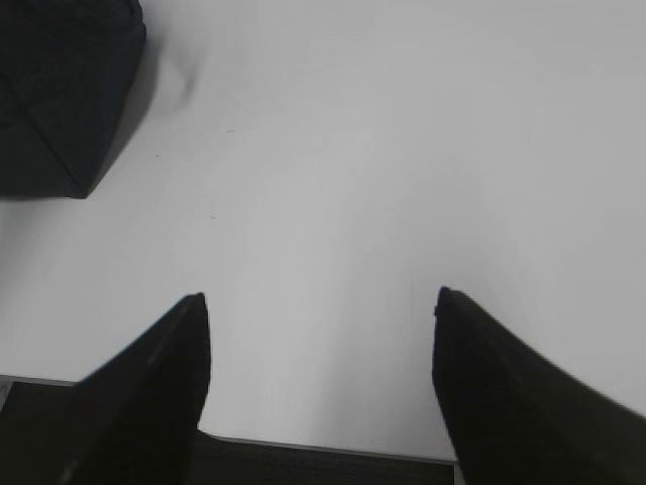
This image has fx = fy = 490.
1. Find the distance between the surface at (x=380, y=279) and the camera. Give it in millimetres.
around 375 millimetres
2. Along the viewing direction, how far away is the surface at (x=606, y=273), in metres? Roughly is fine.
around 0.37 metres
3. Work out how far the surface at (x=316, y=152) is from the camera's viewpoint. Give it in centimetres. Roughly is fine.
around 45 centimetres
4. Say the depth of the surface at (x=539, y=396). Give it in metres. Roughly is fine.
around 0.08 metres
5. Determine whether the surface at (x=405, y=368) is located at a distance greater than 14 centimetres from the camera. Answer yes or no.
yes
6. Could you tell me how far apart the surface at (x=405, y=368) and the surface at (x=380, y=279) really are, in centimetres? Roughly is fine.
around 7 centimetres
